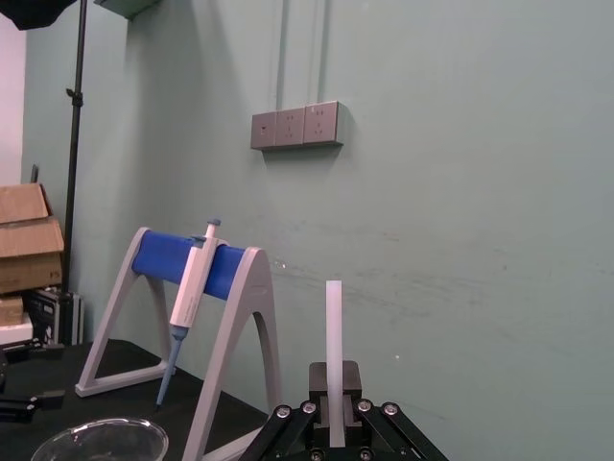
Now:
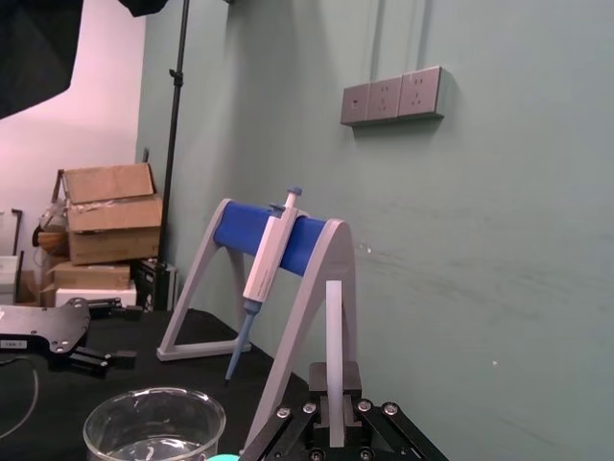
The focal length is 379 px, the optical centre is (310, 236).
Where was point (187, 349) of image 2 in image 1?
[108, 381]
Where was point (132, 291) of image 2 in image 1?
[27, 325]
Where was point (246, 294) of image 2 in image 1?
[172, 321]
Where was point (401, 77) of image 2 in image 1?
[304, 108]
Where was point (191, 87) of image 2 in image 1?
[90, 107]
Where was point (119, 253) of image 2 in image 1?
[8, 284]
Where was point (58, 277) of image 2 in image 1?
out of view
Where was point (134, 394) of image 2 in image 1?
[73, 430]
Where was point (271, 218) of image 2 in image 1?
[193, 249]
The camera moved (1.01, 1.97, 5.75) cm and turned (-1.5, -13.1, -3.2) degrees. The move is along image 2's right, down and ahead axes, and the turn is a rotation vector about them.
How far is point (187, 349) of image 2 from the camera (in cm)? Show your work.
Match in image 1: (108, 381)
Lens distortion: small
With the camera's turn undone = (108, 381) rotated by (1.5, 13.1, 3.2) degrees = (203, 349)
Parallax in x = 203 − 187 = 16 px
Pixels from centre = 203 − 310 = -107 px
Depth = (focal length × move right − pixels from centre × move ahead) ÷ parallax = (379 × 1.01 − (-107) × 5.75) ÷ 16 = (382.79 − (-615.25)) ÷ 16 = 998.04 ÷ 16 = 62.4 cm
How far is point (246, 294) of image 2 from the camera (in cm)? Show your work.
Match in image 1: (172, 321)
Lens distortion: small
With the camera's turn undone = (172, 321) rotated by (1.5, 13.1, 3.2) degrees = (261, 301)
Parallax in x = 261 − 246 = 15 px
Pixels from centre = 261 − 310 = -49 px
Depth = (focal length × move right − pixels from centre × move ahead) ÷ parallax = (379 × 1.01 − (-49) × 5.75) ÷ 15 = (382.79 − (-281.75)) ÷ 15 = 664.54 ÷ 15 = 44.3 cm
